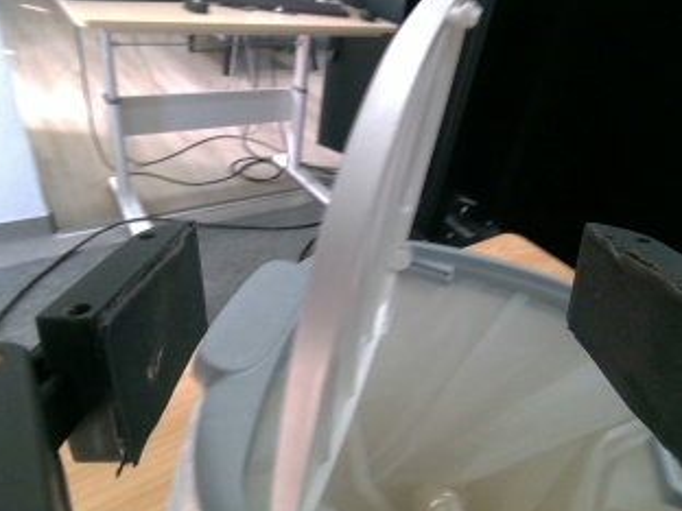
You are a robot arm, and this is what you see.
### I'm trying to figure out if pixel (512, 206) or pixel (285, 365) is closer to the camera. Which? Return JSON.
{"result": "pixel (285, 365)"}

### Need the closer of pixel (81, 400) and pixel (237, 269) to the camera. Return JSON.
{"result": "pixel (81, 400)"}

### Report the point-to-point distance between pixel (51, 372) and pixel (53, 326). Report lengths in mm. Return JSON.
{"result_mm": 8}

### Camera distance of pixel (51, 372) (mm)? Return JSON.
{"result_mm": 70}

